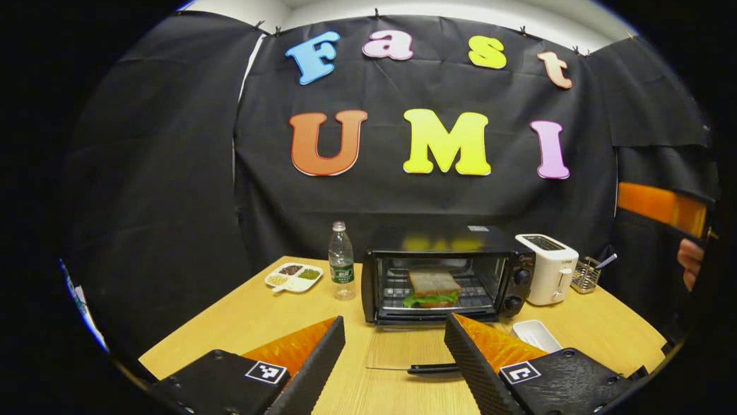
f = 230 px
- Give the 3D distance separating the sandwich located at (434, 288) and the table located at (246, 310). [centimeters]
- 43.8 cm.
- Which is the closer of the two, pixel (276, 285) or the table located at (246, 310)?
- The table located at (246, 310).
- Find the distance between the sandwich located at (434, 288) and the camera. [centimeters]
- 41.9 cm.
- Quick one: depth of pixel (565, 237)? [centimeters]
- 66.2 cm.
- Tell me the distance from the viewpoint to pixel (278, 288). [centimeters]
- 53.7 cm.
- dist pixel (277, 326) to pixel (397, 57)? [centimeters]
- 112.6 cm.
